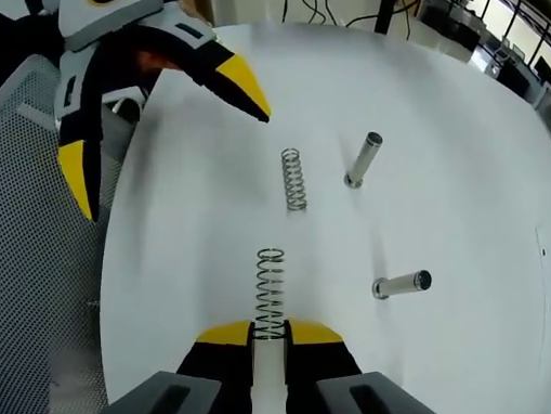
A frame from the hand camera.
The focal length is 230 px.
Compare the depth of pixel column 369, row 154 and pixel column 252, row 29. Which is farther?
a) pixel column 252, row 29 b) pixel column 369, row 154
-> a
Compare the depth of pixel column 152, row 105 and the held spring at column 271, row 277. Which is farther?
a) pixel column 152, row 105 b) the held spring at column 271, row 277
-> a
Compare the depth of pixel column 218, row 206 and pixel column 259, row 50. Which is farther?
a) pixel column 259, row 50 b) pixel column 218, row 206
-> a
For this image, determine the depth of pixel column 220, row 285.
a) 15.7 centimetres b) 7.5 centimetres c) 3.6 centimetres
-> a
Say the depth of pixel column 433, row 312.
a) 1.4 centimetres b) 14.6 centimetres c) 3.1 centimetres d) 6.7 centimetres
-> b
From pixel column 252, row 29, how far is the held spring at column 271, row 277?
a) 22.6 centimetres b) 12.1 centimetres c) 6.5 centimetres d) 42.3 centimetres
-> d
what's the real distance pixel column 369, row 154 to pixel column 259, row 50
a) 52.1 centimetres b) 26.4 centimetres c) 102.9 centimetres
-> b
